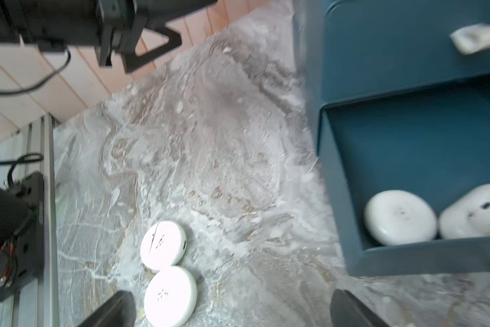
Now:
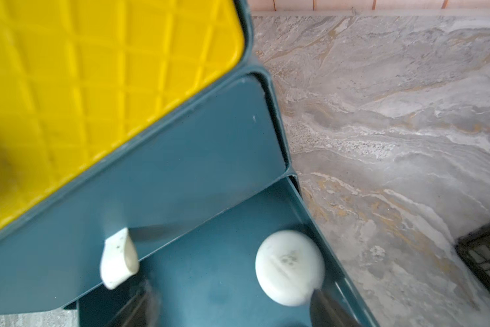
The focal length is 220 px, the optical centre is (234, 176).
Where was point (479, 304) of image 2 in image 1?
out of view
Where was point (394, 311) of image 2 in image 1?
out of view
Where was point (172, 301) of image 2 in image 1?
[359, 159]
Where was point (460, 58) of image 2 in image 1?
out of view
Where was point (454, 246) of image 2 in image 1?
out of view
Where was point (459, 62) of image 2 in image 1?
out of view
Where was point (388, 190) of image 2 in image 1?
out of view
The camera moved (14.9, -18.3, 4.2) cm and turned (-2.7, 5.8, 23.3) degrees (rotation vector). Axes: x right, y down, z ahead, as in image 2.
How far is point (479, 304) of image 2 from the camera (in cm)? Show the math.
Match in image 1: out of view, so can't triangulate
Estimated depth ≈ 13.3 cm
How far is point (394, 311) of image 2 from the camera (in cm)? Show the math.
Match in image 1: out of view, so can't triangulate
Estimated depth ≈ 14.7 cm
